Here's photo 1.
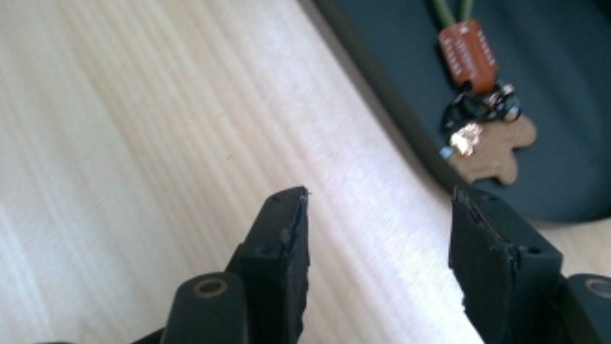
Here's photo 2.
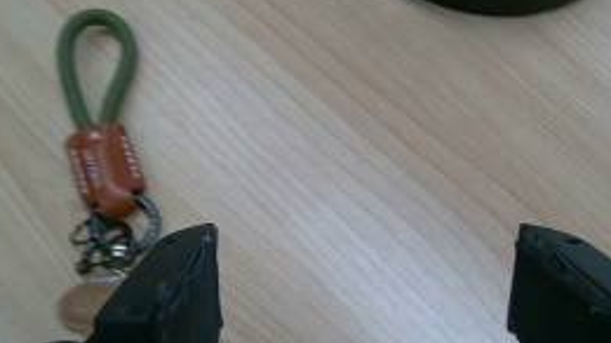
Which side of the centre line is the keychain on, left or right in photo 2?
left
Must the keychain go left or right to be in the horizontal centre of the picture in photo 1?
left
